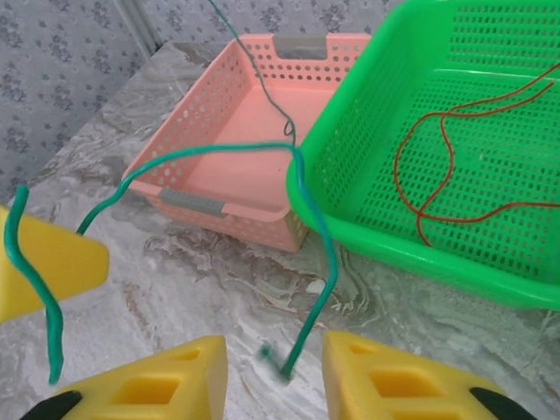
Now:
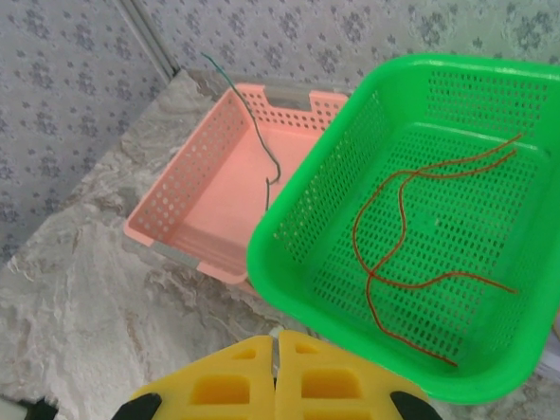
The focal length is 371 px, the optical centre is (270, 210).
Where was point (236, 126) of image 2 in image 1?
[239, 83]
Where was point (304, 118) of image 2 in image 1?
[317, 68]
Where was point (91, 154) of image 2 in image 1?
[65, 129]
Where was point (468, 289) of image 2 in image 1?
[532, 219]
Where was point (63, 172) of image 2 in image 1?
[33, 147]
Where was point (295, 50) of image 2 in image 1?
[296, 9]
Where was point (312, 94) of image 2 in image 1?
[329, 36]
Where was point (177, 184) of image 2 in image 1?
[180, 137]
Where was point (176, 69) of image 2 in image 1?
[159, 45]
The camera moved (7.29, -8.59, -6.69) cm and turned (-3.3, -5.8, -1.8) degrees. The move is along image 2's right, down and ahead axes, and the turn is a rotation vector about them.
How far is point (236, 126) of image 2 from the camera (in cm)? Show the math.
Match in image 1: (239, 83)
Lens distortion: small
Without the rotation = (239, 83) rotated by (3.3, 5.8, 1.8) degrees = (281, 59)
Disparity in y = 59 - 126 = -67 px
Pixels from centre = 59 - 210 = -151 px
Depth = (focal length * move down - pixels from centre * move ahead) / disparity = (371 * (-8.59) - (-151) * (-6.69)) / (-67) = (-3186.89 - 1010.19) / (-67) = -4197.08 / (-67) = 62.6 cm
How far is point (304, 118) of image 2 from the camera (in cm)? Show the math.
Match in image 1: (317, 68)
Lens distortion: small
Without the rotation = (317, 68) rotated by (3.3, 5.8, 1.8) degrees = (362, 42)
Disparity in y = 42 - 118 = -76 px
Pixels from centre = 42 - 210 = -168 px
Depth = (focal length * move down - pixels from centre * move ahead) / disparity = (371 * (-8.59) - (-168) * (-6.69)) / (-76) = (-3186.89 - 1123.92) / (-76) = -4310.81 / (-76) = 56.7 cm
